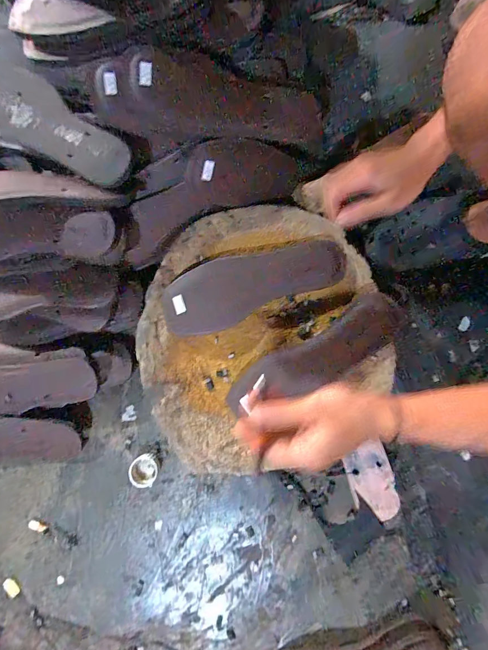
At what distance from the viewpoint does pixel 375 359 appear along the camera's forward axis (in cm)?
45.8

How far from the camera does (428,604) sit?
19.68 inches

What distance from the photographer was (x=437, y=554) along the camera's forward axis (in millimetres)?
509

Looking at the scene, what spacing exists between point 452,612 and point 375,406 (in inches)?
14.59

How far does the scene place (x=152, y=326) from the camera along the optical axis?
475mm

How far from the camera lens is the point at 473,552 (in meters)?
0.506

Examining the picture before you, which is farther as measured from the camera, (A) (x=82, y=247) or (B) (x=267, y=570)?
(B) (x=267, y=570)

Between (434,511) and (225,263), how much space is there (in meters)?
0.466

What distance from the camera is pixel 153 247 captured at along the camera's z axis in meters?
0.473

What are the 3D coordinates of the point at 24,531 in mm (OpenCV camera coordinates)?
(-333, 305, 562)

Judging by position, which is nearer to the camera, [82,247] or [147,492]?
[82,247]

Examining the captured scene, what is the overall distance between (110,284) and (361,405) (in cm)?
36.0

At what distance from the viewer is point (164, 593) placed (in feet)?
1.766

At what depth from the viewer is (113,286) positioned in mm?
476

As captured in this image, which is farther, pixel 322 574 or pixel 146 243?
pixel 322 574

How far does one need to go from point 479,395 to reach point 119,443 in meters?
0.489

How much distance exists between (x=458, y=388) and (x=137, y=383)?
436 mm

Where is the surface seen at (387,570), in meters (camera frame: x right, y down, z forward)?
(0.201, 0.335, 0.513)

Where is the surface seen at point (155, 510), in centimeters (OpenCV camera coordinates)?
(-13.2, 27.0, 54.8)

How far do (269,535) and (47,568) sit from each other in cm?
33.7

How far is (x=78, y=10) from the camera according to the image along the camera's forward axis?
35.8 cm
